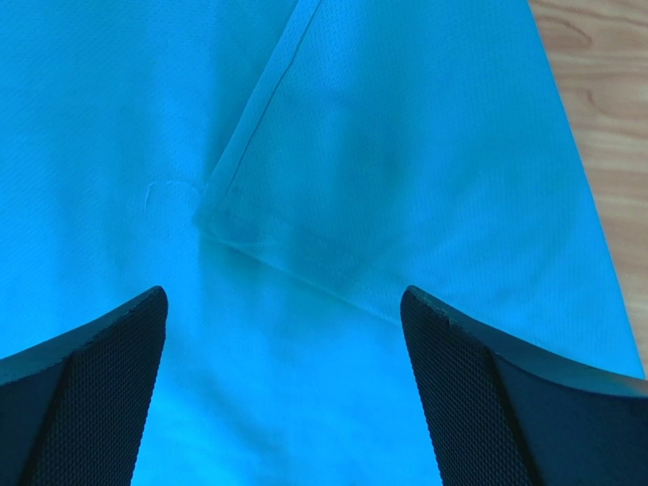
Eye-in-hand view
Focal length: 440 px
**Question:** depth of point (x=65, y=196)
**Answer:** It's about 16.0 centimeters away.

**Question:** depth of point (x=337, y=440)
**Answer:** It's about 21.3 centimeters away.

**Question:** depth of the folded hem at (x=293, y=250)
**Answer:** It's about 17.7 centimeters away.

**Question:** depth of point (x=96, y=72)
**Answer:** It's about 14.7 centimeters away.

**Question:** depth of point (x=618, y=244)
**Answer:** It's about 19.0 centimeters away.

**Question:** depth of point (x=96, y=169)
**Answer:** It's about 15.8 centimeters away.

